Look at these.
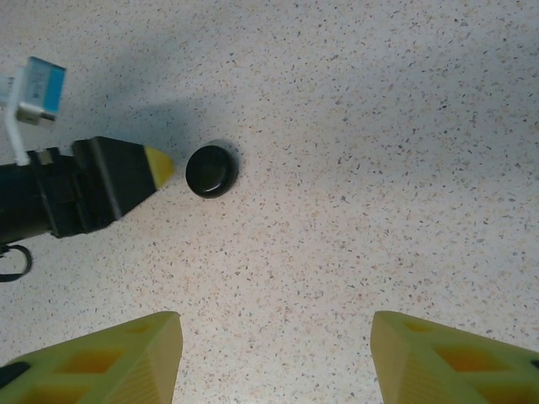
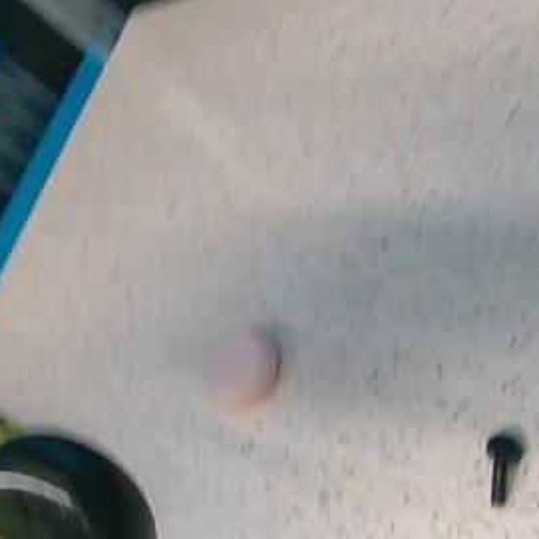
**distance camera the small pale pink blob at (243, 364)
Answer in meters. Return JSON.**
{"answer_m": 0.465}

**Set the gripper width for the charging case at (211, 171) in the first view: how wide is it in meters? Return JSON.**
{"answer_m": 0.048}

